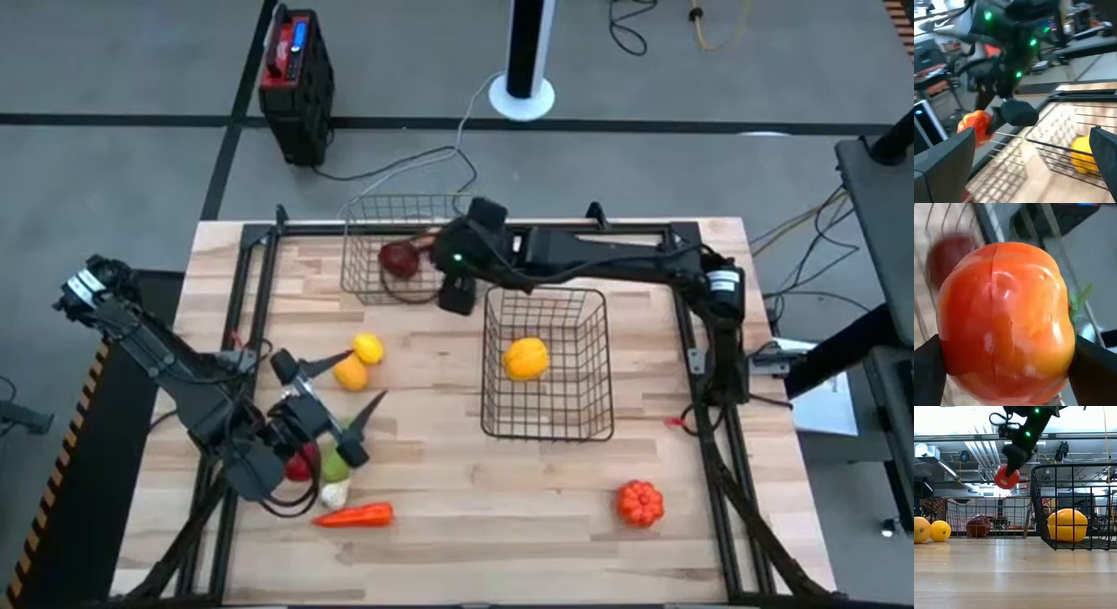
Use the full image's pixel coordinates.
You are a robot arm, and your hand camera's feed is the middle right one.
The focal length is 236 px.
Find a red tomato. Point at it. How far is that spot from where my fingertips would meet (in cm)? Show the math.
Where the fingertips would meet: pixel (1012, 346), depth ~ 10.9 cm
Red tomato: pixel (1005, 323), depth ~ 7.9 cm
Forward = object depth - fingertip depth = 7.9 - 10.9 = -3.0 cm
Right of the fingertips ~ -0.5 cm
Down from the fingertips ~ -1.3 cm
Total distance = sqrt(forward**2 + right**2 + down**2) = sqrt((-3.0)**2 + (-0.5)**2 + (-1.3)**2) = 3.3 cm
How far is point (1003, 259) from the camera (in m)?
0.09
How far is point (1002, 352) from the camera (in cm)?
8.0
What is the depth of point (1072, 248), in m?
1.97
